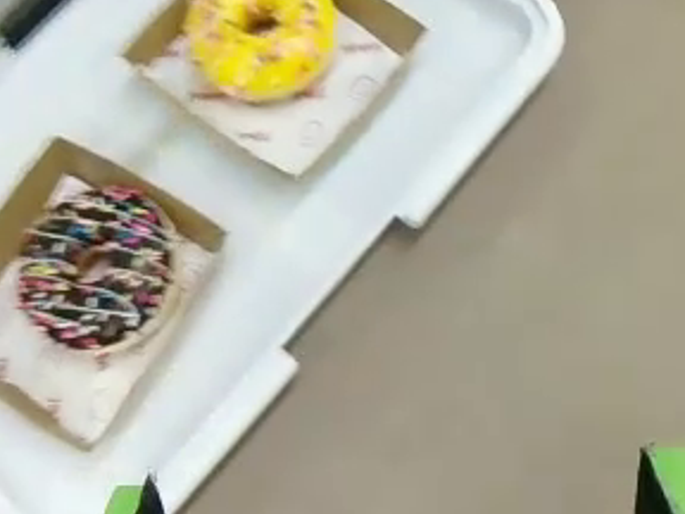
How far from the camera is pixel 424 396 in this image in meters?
0.465

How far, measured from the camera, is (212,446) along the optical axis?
435 millimetres

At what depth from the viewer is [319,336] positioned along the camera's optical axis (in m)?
0.477

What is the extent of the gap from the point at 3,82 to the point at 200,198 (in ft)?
0.559

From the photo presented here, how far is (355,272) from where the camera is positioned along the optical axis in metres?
0.489

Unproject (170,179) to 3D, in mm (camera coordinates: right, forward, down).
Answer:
(-104, 509, -46)

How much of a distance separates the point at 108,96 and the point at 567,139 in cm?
29.1

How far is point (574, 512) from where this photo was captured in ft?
1.443

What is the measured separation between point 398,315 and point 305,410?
74 millimetres

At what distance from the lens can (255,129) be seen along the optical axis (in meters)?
0.514

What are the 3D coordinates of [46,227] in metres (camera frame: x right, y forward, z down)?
(-0.166, 0.464, -0.016)

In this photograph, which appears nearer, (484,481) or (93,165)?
(484,481)

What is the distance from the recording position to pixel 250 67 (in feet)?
1.632

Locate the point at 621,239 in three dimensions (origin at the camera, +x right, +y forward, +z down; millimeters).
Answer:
(165, 490, -10)

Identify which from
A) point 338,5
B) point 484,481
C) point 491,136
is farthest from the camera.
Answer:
point 338,5

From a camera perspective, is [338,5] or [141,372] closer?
[141,372]

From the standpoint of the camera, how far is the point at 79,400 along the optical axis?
1.523 ft

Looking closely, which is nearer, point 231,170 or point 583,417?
point 583,417

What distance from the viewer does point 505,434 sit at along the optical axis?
1.495ft

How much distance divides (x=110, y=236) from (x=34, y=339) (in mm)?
82

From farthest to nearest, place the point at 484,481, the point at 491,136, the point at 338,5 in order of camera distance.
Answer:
the point at 338,5 → the point at 491,136 → the point at 484,481

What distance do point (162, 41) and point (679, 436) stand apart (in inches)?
15.34

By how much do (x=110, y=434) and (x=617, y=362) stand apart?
285mm
